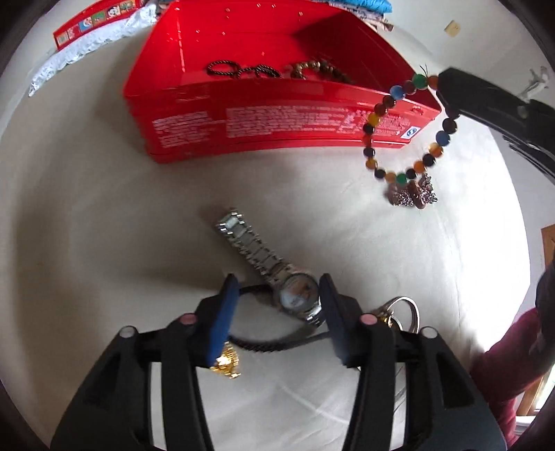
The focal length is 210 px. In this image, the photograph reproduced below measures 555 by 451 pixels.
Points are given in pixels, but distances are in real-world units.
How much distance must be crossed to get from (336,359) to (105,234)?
7.39 inches

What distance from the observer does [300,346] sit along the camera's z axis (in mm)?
125

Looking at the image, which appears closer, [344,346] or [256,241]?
[344,346]

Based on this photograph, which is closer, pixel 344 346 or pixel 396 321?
pixel 344 346

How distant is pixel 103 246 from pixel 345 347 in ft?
0.520

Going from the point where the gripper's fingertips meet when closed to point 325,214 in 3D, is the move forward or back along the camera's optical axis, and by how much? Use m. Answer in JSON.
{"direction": "forward", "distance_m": 0.021}

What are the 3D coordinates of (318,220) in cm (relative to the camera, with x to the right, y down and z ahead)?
(2.8, -0.6, 15.0)

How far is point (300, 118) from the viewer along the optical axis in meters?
0.127

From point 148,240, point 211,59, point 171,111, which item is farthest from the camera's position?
point 211,59

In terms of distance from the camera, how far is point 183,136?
0.116m

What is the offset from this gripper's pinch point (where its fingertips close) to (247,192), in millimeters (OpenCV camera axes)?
(-21, -60, 14)

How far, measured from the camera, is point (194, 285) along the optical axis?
0.122 m

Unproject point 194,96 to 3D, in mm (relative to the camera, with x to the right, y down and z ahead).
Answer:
(-43, -68, 88)

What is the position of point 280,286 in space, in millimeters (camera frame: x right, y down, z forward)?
(1, 32, 114)

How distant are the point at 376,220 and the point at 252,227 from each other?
0.099m

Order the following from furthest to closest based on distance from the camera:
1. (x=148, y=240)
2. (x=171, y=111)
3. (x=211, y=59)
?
(x=211, y=59), (x=148, y=240), (x=171, y=111)

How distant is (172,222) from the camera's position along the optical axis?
12.9 cm

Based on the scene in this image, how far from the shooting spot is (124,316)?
106 millimetres

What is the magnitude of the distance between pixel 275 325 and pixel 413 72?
26.5 centimetres

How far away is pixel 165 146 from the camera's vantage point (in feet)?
0.391

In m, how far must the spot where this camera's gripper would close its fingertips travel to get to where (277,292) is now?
0.016

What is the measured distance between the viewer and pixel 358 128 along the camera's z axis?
0.486ft

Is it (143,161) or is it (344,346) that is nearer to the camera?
(344,346)

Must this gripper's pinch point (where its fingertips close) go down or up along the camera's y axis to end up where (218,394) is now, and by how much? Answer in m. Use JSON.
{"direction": "down", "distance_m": 0.076}

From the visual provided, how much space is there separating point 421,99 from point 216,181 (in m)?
0.209

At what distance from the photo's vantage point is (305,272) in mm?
117

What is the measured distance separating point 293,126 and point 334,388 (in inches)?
7.53
